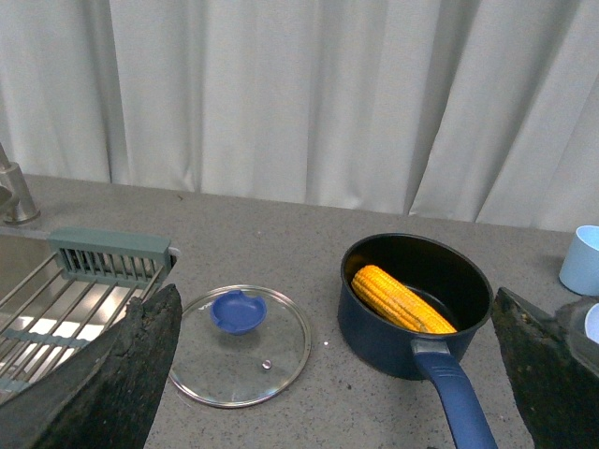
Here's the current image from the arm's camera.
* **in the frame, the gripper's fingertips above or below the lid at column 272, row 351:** above
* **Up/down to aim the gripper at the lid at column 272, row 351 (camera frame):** down
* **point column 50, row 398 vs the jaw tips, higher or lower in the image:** lower
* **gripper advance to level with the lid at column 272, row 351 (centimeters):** 22.3
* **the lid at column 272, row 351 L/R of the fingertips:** left
